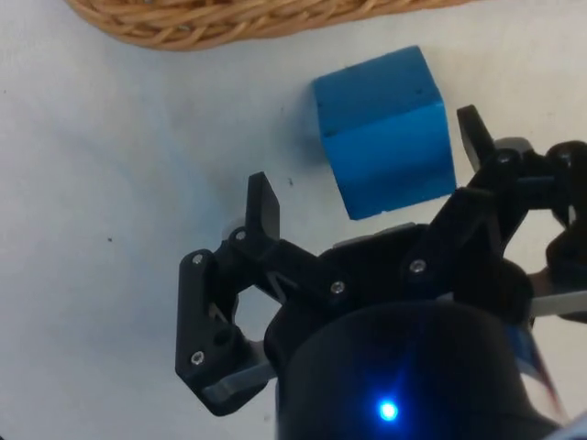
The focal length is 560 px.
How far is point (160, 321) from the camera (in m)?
0.38
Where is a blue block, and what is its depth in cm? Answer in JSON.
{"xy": [386, 130], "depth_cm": 22.2}
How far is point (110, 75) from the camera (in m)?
0.26
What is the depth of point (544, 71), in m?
0.26
